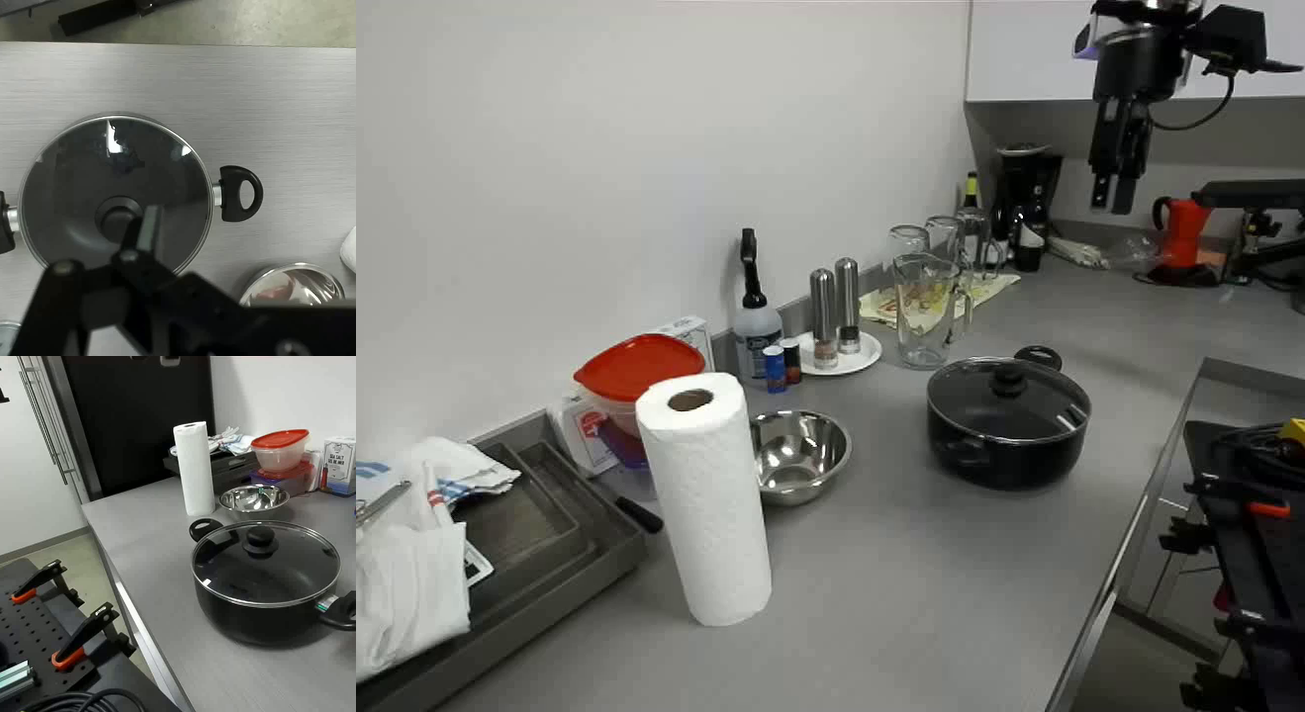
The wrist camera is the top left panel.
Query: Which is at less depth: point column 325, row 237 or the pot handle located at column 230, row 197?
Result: the pot handle located at column 230, row 197
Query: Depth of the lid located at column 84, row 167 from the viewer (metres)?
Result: 0.477 m
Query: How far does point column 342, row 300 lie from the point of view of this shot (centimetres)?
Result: 62.6 cm
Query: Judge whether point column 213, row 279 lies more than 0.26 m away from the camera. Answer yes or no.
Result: yes
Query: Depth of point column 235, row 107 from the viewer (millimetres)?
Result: 574 mm
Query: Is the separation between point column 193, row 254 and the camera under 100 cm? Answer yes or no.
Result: yes
